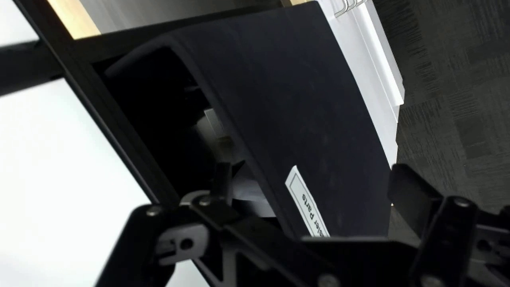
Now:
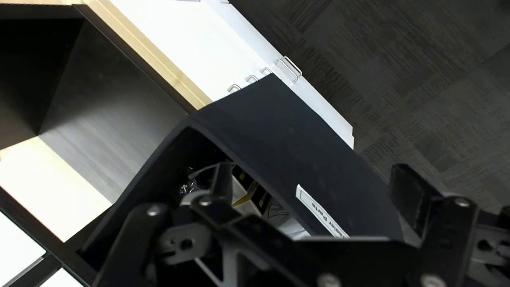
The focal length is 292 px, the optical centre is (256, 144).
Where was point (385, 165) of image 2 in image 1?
[413, 133]
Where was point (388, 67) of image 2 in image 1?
[472, 23]
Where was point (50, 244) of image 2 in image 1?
[48, 27]
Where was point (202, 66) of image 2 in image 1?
out of view
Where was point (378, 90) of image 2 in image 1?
[447, 47]
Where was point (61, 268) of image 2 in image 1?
[62, 78]
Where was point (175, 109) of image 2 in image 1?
out of view
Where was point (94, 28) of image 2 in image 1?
out of view
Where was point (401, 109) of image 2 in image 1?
[462, 77]
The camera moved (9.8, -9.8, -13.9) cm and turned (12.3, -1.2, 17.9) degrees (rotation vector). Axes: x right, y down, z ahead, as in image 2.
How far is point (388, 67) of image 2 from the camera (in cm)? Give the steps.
In image 1: (472, 23)
Lens distortion: small
Corrected for the turn = (472, 23) rotated by (-12.3, 1.2, -17.9) degrees = (428, 34)
Disparity in x = 428 − 388 = 40 px
Pixels from centre = 428 − 256 = 172 px
Depth = (focal length × move right − pixels from centre × move ahead) / disparity = (292 × 9.8 − 172 × (-13.9)) / 40 = (2861.6 − (-2390.8)) / 40 = 5252.4 / 40 = 131.3 cm
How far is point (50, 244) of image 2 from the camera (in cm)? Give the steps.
In image 1: (48, 27)
Lens distortion: small
Corrected for the turn = (48, 27) rotated by (-12.3, 1.2, -17.9) degrees = (49, 159)
Disparity in y = 159 − 244 = -85 px
Pixels from centre = 159 − 144 = 15 px
Depth = (focal length × move down − pixels from centre × move ahead) / disparity = (292 × (-9.8) − 15 × (-13.9)) / (-85) = (-2861.6 − (-208.5)) / (-85) = -2653.1 / (-85) = 31.2 cm
